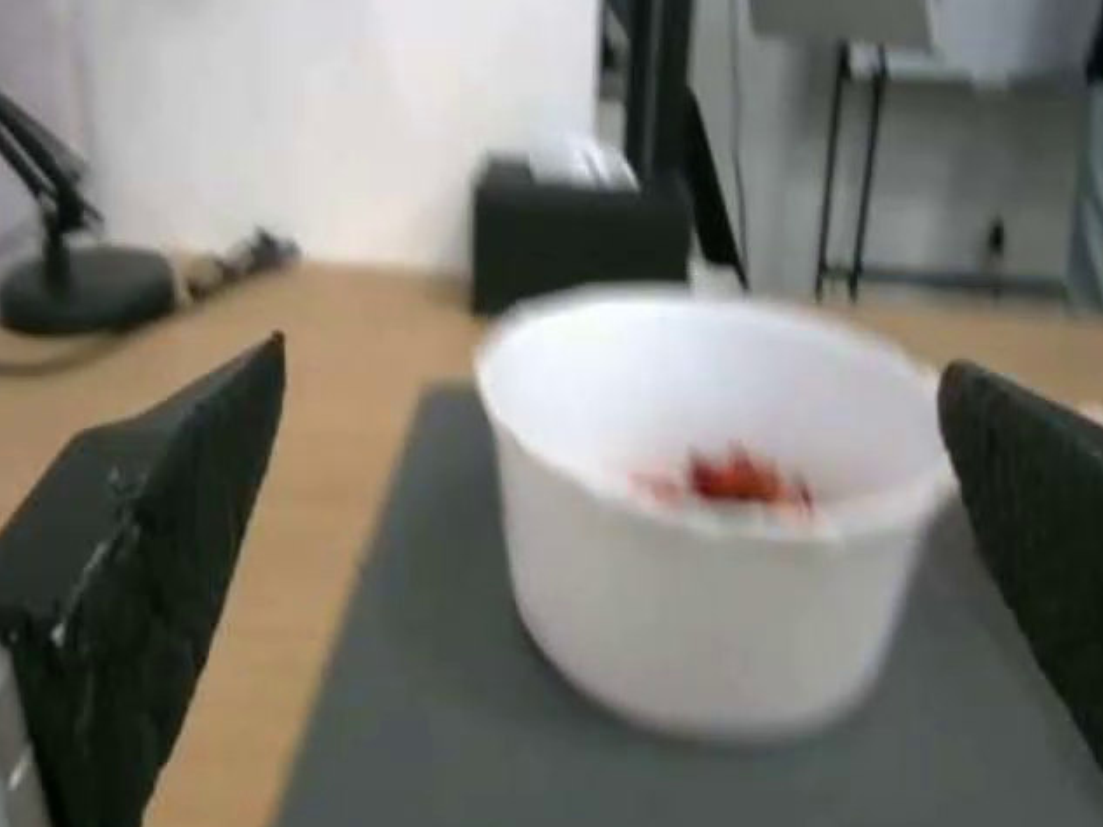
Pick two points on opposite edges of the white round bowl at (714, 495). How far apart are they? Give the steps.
Actual size ~ 21.9 cm
Edge pixels: (714, 300), (714, 737)
Apparent size = 737 - 300 = 437 px
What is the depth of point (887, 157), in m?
2.901
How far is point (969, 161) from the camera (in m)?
2.890
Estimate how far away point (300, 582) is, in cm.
44.5
